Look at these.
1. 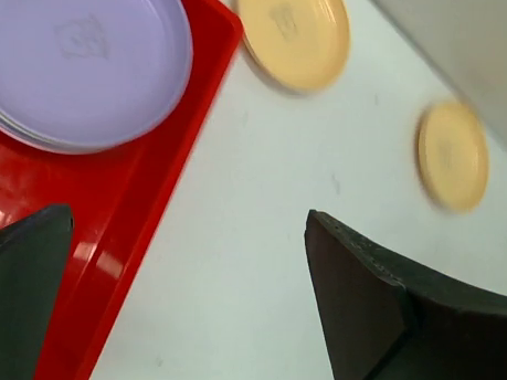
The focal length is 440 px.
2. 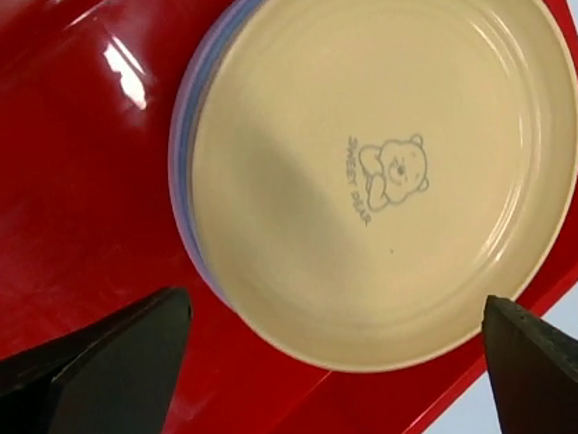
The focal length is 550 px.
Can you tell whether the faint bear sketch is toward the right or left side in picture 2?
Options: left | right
right
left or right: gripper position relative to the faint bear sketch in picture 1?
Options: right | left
right
